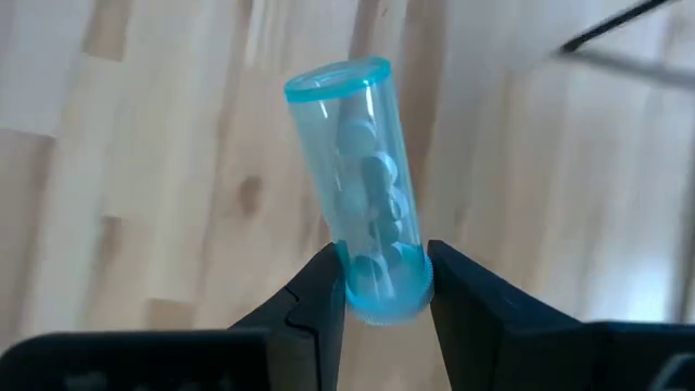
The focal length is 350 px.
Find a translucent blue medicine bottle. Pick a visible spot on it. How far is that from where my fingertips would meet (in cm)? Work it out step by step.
Where the fingertips would meet: pixel (388, 256), depth ≈ 10.9 cm
Translucent blue medicine bottle: pixel (357, 185), depth ≈ 8.2 cm
Ahead = object depth − fingertip depth = 8.2 − 10.9 = -2.7 cm
Right of the fingertips ≈ -1.0 cm
Down from the fingertips ≈ -2.1 cm
Total distance = √(ahead² + right² + down²) = √((-2.7)² + (-1.0)² + (-2.1)²) = 3.6 cm
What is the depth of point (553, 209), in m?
0.348
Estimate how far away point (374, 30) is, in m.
0.315
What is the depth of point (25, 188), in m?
0.277
